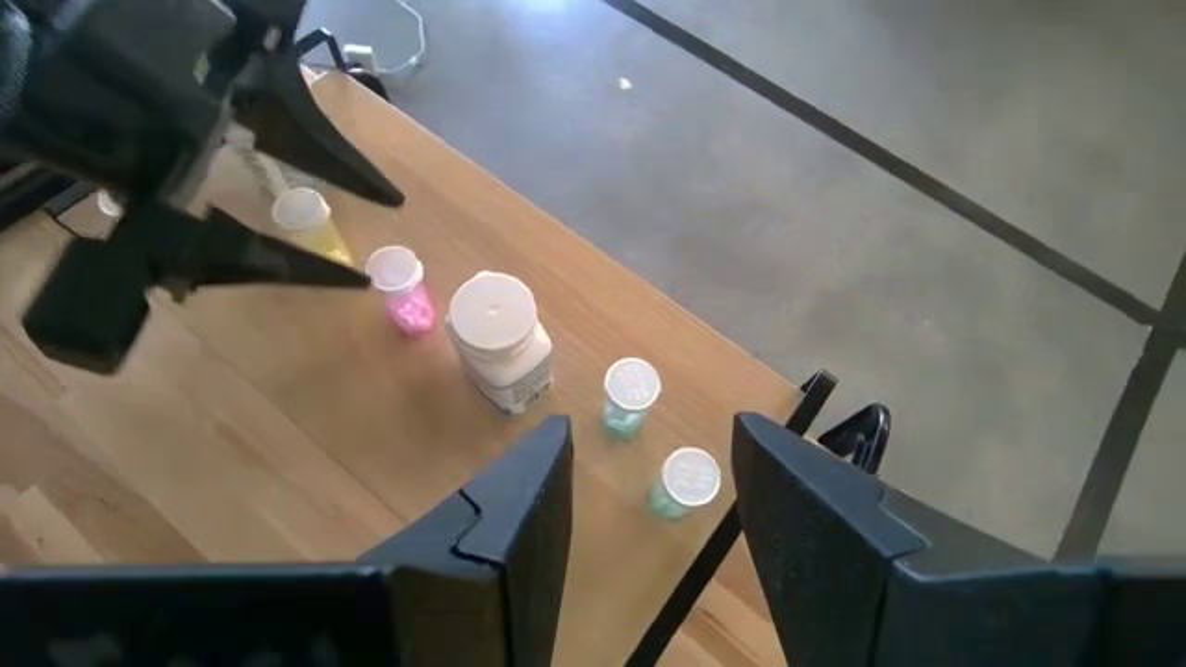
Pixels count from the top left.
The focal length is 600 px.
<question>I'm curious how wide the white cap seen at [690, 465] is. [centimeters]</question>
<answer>2.6 cm, roughly.</answer>
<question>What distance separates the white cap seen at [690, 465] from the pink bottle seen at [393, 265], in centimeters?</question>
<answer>Estimated: 17.7 cm.</answer>
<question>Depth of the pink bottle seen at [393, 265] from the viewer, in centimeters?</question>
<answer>It's roughly 30.4 cm from the lens.</answer>
